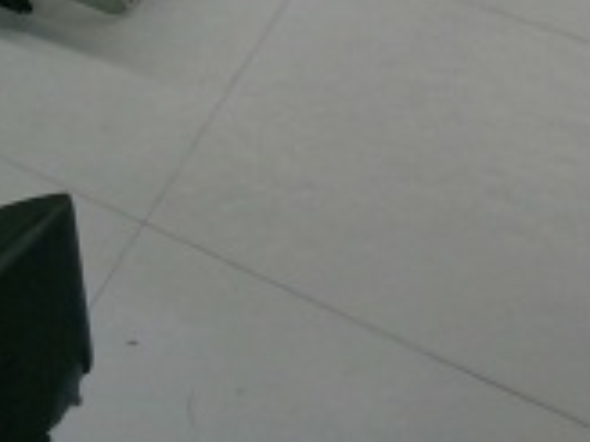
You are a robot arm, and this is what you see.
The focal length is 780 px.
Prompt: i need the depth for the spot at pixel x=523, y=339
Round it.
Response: 0.17 meters

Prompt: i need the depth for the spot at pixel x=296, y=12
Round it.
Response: 0.21 meters

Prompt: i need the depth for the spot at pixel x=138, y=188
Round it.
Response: 0.20 meters

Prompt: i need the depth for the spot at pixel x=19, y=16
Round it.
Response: 0.23 meters

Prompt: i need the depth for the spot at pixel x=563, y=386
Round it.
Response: 0.17 meters

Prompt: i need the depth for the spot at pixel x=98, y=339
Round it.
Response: 0.19 meters

